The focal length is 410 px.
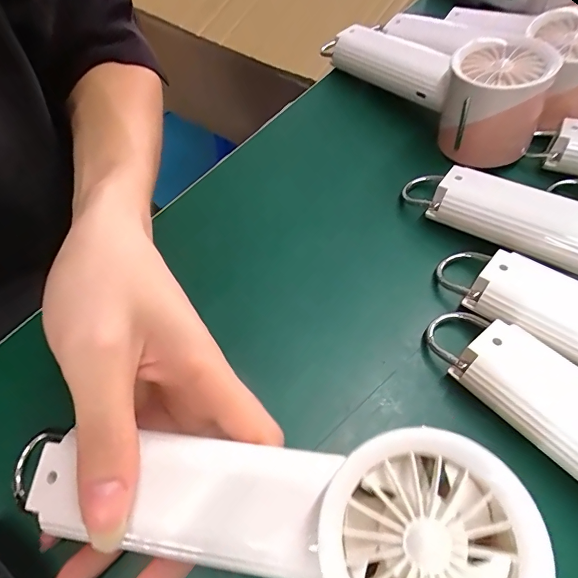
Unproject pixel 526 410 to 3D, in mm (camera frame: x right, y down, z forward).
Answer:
(103, 53, 177)

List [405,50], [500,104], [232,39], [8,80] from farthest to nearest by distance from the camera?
[232,39]
[405,50]
[500,104]
[8,80]

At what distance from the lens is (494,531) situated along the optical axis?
11.7 centimetres

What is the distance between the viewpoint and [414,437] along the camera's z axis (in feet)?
0.412

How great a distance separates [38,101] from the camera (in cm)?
24.8

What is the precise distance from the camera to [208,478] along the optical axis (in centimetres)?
14.9

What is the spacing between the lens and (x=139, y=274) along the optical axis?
16.9 cm

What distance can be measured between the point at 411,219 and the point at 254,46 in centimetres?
33.9

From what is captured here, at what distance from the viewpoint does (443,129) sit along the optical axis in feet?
0.925

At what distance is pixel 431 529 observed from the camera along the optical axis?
11.7 centimetres

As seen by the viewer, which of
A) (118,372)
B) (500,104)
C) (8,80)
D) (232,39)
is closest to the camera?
(118,372)

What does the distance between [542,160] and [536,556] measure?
0.849ft

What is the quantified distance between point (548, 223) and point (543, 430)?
0.113 m

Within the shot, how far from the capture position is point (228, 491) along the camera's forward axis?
146 mm

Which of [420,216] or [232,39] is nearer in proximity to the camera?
[420,216]

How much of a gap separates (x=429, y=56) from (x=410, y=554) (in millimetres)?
314

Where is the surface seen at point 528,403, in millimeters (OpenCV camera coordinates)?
(104, 50, 176)

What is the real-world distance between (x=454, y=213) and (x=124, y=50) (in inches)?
10.08

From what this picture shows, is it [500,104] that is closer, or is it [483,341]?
[483,341]

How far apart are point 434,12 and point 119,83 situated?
28.0 centimetres

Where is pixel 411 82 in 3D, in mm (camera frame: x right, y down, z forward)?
(91, -153, 301)

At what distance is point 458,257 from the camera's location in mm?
244

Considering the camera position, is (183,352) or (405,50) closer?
(183,352)
